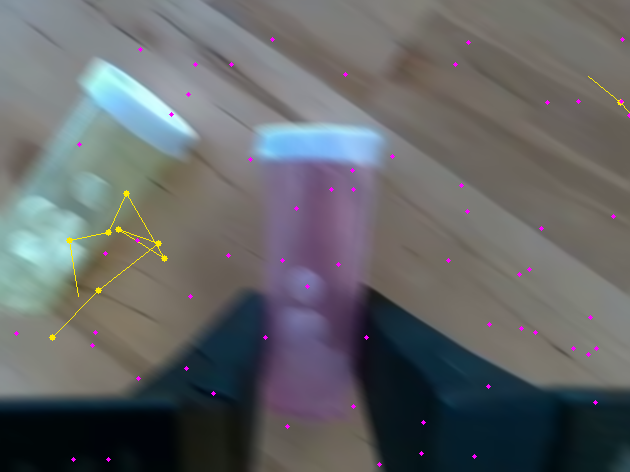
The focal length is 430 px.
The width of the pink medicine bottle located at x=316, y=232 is 0.9 inches.
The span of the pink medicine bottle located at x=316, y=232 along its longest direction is 2.5 inches.
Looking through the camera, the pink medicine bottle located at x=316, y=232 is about 3.7 inches away.
